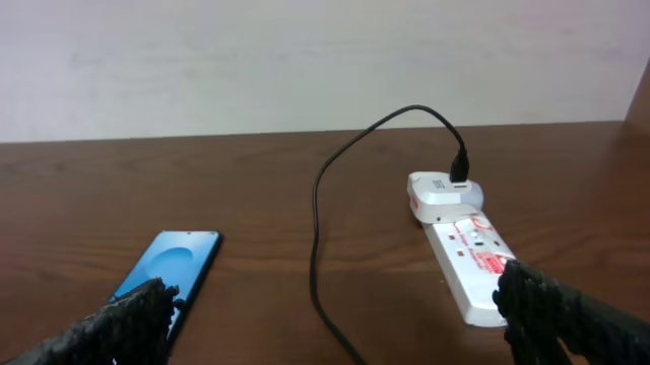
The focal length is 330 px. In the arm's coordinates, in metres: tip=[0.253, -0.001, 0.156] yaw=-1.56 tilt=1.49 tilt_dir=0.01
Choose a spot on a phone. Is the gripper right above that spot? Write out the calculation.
Phone: pixel (167, 266)
Spot straight below the gripper: below the image
Error right in the image ≈ -0.158 m
Error up in the image ≈ 0.178 m
Image right, in the arm's axes = (cos(yaw), sin(yaw)) = (cos(-1.56), sin(-1.56)) = (0.011, -1.000)
Image up, in the arm's axes = (-sin(yaw), cos(yaw)) = (1.000, 0.011)
Move = error right × image right + error up × image up = -0.158 × (0.011, -1.000) + 0.178 × (1.000, 0.011) = (0.176, 0.160) m
Target = tip + move = (0.253, -0.001) + (0.176, 0.160) = (0.429, 0.159) m
Length of the move = √(0.176² + 0.160²) = 0.238 m
Lined up (within 0.02 m)? 0.238 ≥ 0.02, so no
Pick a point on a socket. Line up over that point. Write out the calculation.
Socket: pixel (469, 261)
Spot straight below the gripper: below the image
Error right in the image ≈ 0.127 m
Error up in the image ≈ 0.154 m
Image right, in the arm's axes = (cos(yaw), sin(yaw)) = (cos(-1.56), sin(-1.56)) = (0.011, -1.000)
Image up, in the arm's axes = (-sin(yaw), cos(yaw)) = (1.000, 0.011)
Move = error right × image right + error up × image up = 0.127 × (0.011, -1.000) + 0.154 × (1.000, 0.011) = (0.155, -0.125) m
Target = tip + move = (0.253, -0.001) + (0.155, -0.125) = (0.408, -0.126) m
Length of the move = √(0.155² + (-0.125)²) = 0.199 m
Lined up already (within 0.02 m)? 0.199 ≥ 0.02, so no
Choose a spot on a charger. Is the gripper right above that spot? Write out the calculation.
Charger: pixel (316, 223)
Spot straight below the gripper: below the image
Error right in the image ≈ -0.011 m
Error up in the image ≈ 0.241 m
Image right, in the arm's axes = (cos(yaw), sin(yaw)) = (cos(-1.56), sin(-1.56)) = (0.011, -1.000)
Image up, in the arm's axes = (-sin(yaw), cos(yaw)) = (1.000, 0.011)
Move = error right × image right + error up × image up = -0.011 × (0.011, -1.000) + 0.241 × (1.000, 0.011) = (0.241, 0.014) m
Target = tip + move = (0.253, -0.001) + (0.241, 0.014) = (0.494, 0.013) m
Length of the move = √(0.241² + 0.014²) = 0.241 m
Lined up (within 0.02 m)? 0.241 ≥ 0.02, so no
